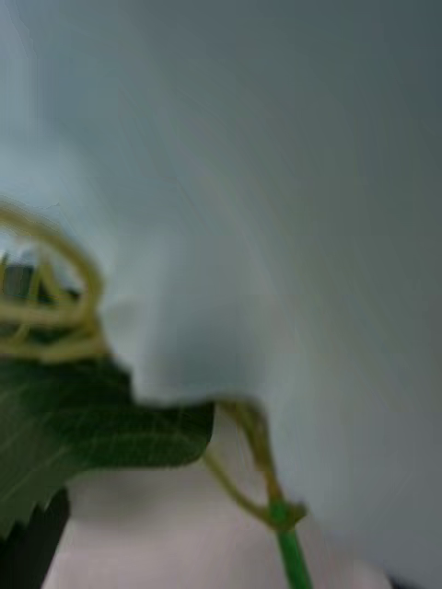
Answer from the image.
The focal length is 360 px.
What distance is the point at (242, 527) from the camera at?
Around 10.3cm
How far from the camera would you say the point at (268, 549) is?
Around 10.2cm
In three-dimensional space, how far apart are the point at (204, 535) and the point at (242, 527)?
Around 1.1cm
